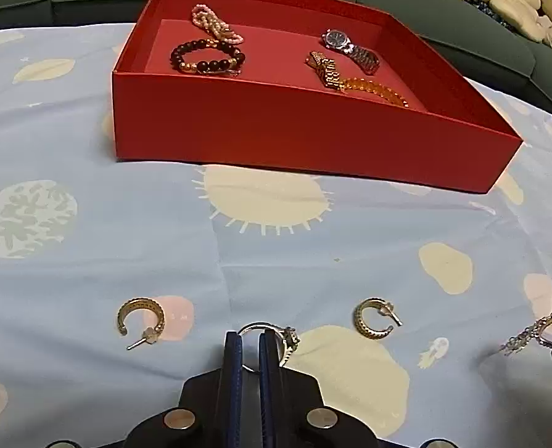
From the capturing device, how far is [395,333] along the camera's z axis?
0.151m

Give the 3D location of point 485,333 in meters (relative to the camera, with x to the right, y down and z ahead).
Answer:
(0.102, 0.051, 0.160)

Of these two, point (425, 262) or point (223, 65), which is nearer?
point (425, 262)

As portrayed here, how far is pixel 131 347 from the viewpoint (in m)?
0.122

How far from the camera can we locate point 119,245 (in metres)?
0.151

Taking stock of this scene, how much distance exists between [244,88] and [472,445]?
0.182m

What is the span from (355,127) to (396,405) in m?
0.132

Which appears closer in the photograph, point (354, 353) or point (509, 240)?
point (354, 353)

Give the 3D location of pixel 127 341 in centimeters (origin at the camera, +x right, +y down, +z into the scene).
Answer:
(-5.2, 4.1, 12.4)

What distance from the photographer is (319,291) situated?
0.516ft

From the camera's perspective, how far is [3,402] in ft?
0.310

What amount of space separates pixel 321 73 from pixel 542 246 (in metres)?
0.220

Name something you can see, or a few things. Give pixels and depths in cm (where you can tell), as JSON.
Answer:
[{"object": "silver ring", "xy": [290, 341]}, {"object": "red tray", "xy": [287, 132], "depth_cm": 18.6}]

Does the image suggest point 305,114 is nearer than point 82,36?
Yes

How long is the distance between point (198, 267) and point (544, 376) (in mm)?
182

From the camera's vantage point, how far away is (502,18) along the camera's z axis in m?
1.067

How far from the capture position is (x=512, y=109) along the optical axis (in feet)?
1.317

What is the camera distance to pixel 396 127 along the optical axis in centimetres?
19.1
